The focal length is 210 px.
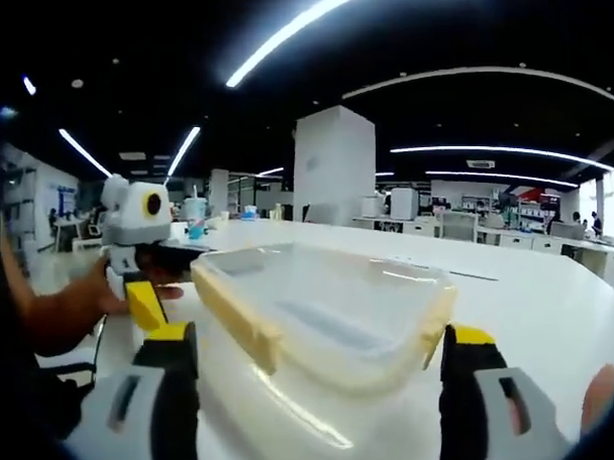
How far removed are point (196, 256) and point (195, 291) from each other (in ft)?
0.320

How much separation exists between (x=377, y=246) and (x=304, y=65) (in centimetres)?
276.0

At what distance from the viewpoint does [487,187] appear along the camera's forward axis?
429.3 centimetres

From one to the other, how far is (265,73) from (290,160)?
86.07 inches

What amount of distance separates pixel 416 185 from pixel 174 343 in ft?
21.184

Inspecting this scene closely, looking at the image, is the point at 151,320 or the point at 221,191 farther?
the point at 221,191

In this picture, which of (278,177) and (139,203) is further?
(278,177)

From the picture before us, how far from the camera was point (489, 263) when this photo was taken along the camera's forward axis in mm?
422

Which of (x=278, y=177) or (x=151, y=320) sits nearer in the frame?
(x=151, y=320)

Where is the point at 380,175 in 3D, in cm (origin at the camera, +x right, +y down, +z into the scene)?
(204.0, -155.6, 559.2)

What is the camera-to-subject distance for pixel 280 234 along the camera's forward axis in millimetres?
961

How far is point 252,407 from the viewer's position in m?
0.101

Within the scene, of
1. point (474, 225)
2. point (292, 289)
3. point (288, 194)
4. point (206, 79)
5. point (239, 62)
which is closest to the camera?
point (292, 289)

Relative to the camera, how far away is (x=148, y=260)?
19.5 centimetres

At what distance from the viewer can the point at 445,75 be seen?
176.9 centimetres

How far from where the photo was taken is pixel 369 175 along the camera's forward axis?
3.624 m

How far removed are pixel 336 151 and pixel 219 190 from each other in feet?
12.944

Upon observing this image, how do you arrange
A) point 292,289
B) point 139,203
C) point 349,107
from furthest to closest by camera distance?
point 349,107 > point 292,289 > point 139,203

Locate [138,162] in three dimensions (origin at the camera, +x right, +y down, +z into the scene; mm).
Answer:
(-5235, -2106, 4827)

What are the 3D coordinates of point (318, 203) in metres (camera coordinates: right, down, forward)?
(0.187, -0.432, 3.417)

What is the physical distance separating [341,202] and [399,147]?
9.075 ft

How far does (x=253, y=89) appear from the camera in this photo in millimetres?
2817

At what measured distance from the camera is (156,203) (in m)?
0.187
